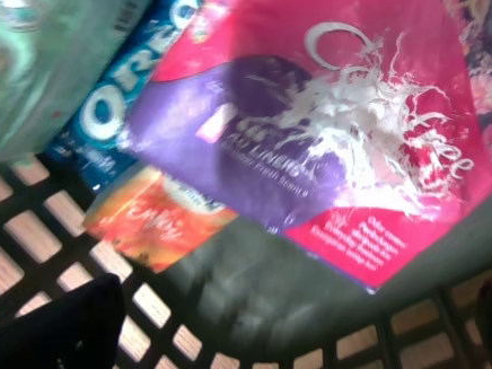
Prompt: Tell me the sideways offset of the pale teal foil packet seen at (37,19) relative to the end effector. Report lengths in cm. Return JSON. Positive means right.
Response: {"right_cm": -8.5}

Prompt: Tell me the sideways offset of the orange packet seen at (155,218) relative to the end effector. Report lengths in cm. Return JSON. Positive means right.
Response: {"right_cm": -7.1}

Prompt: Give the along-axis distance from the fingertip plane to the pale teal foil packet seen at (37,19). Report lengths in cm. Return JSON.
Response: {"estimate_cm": 5.7}

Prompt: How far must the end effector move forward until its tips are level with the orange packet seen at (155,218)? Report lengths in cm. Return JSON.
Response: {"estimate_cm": 8.3}

